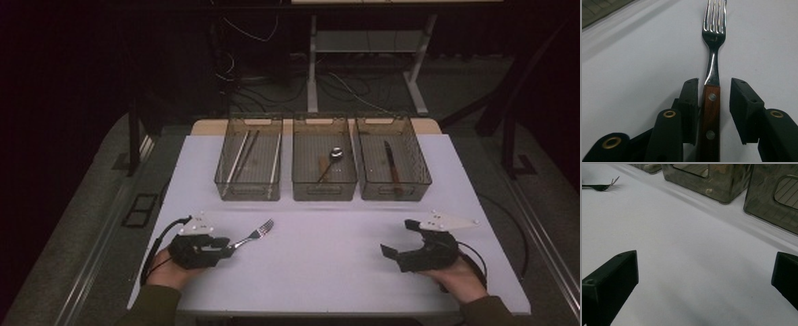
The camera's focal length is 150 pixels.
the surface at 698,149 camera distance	8.5 cm
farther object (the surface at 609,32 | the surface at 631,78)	the surface at 609,32
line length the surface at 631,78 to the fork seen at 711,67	6.8 cm
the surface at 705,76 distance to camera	12.8 cm
